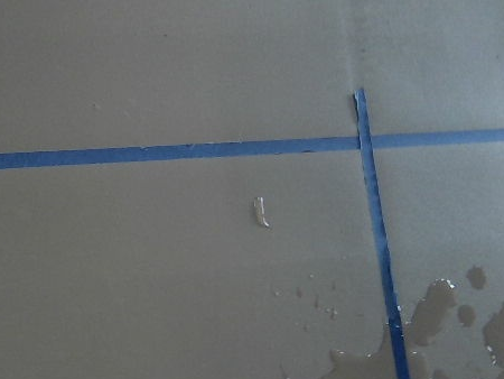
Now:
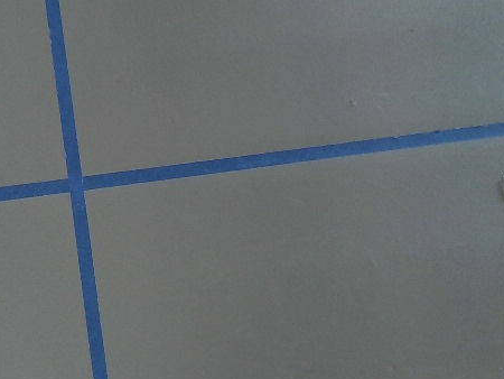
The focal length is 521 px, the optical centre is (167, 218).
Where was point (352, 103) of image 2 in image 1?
[95, 107]
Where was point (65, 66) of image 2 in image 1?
out of view
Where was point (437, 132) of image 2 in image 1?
[188, 146]
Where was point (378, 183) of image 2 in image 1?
[120, 197]
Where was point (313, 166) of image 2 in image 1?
[45, 174]
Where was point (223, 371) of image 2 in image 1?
out of view
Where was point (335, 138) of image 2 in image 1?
[73, 144]
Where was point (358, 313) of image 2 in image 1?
[90, 346]
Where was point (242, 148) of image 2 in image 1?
out of view
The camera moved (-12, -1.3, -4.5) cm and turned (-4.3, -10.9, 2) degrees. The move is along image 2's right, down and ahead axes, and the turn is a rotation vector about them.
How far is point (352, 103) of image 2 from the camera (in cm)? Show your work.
Match in image 1: (95, 107)
Lens distortion: small
Corrected for the turn = (95, 107) rotated by (4.3, 10.9, -2) degrees = (190, 67)
Disparity in x = 190 - 352 = -162 px
Pixels from centre = 190 - 167 = 23 px
Depth = (focal length * move right - pixels from centre * move ahead) / disparity = (521 * (-12) - 23 * (-4.5)) / (-162) = (-6252 - (-103.5)) / (-162) = -6148.5 / (-162) = 38.0 cm
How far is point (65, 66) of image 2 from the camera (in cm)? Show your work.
Match in image 1: out of view, so can't triangulate
Depth by eye ~ 37.2 cm
